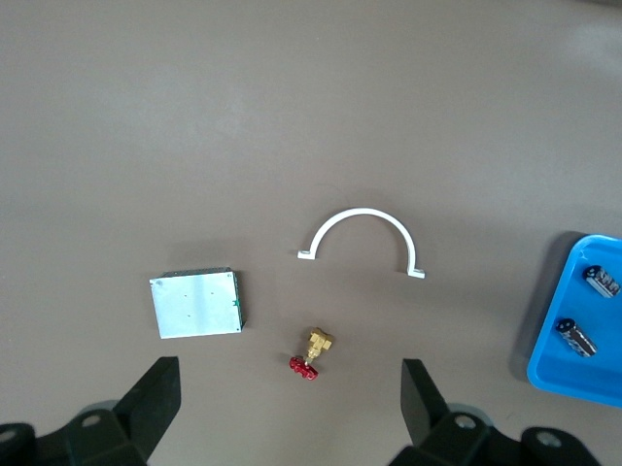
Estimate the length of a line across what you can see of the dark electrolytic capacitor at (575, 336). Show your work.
Physical span ≈ 6.8 cm
Edge pixels: (561, 320), (591, 355)
Span in the image = sqrt((591 - 561)^2 + (355 - 320)^2) = 46 px
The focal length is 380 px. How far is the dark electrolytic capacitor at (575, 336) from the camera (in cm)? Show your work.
Distance from the camera = focal length * physical span / span in the image = 380 * 6.8 / 46 = 56.2 cm
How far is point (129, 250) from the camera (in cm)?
60.5
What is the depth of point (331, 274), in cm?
60.7
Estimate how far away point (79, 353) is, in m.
0.637
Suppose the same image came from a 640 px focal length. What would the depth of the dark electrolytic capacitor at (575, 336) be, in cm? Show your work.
Distance from the camera = focal length * physical span / span in the image = 640 * 6.8 / 46 = 94.6 cm
